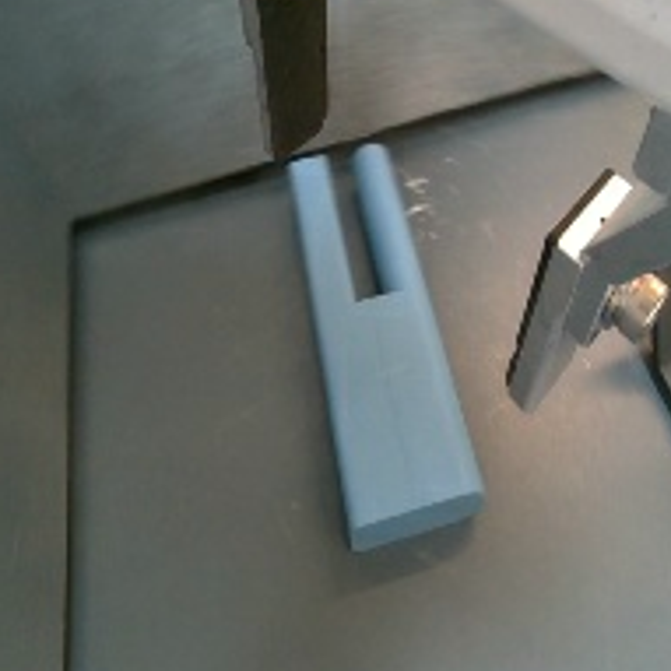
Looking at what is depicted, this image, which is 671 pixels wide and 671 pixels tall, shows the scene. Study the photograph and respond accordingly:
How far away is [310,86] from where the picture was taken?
0.512 ft

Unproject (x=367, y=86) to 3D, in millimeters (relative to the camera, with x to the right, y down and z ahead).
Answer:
(18, -102, 302)

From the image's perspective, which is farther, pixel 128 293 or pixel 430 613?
pixel 128 293

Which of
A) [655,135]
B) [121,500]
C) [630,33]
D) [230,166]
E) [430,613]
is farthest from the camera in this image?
[230,166]

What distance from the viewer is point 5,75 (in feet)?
0.914

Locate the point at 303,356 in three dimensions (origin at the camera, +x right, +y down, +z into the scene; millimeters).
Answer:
(-14, 7, 254)

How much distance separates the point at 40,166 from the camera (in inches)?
11.26

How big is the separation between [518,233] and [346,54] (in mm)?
117

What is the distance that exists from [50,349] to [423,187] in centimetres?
19.1

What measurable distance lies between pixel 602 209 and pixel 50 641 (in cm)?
20.3

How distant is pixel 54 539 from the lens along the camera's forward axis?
0.212 meters

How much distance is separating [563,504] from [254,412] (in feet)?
0.432

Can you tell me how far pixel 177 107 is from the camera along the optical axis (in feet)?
0.954

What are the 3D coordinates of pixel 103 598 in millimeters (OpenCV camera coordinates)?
(-88, 75, 211)

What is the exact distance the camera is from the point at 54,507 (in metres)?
0.217

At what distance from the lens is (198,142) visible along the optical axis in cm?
29.4

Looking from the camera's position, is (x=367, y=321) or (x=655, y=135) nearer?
(x=655, y=135)

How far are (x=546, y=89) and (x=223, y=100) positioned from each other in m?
0.188

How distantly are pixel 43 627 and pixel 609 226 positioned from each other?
0.203 meters

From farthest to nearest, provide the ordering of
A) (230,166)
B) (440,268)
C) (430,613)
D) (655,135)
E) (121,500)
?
(230,166) → (440,268) → (121,500) → (430,613) → (655,135)

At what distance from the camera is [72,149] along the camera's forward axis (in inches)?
11.29

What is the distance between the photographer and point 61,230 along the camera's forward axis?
28.2 cm

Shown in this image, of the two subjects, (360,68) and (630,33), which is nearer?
(630,33)
